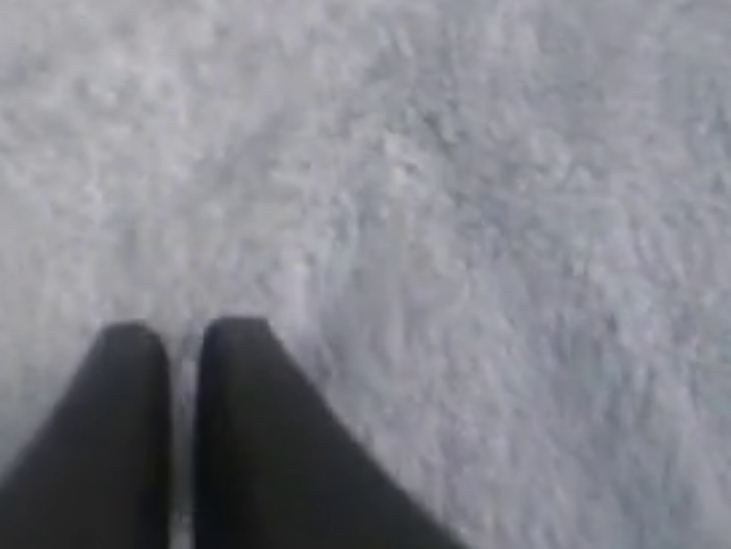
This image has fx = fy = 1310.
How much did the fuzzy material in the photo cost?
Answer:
Can't tell from the photo.
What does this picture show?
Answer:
A close-up, slightly blurry view of a soft, fuzzy grey surface, with two dark gripper fingers reaching in from the bottom left.
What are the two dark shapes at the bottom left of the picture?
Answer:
They look like the two fingers of a gripper.
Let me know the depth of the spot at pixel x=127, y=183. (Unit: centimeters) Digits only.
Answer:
13.4
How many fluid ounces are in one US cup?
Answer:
8 fluid ounces
